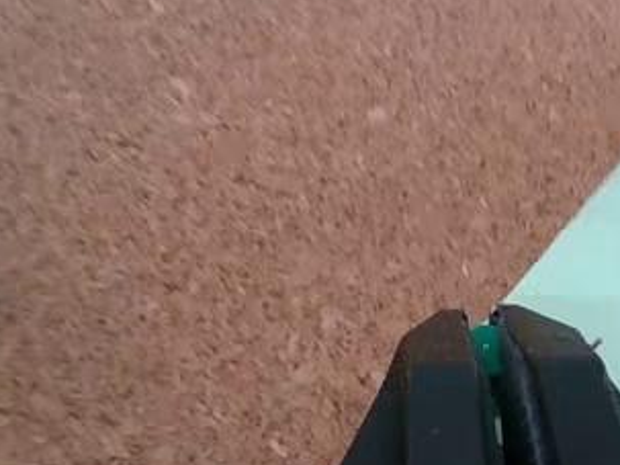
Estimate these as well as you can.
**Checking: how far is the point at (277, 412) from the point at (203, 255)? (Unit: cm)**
3.0 centimetres

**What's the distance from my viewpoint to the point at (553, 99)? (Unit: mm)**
147 millimetres

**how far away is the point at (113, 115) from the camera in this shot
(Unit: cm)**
14.7 centimetres

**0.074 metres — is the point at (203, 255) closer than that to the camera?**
no

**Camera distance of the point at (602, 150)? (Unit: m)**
0.138 metres

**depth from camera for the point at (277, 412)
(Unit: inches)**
4.3 inches

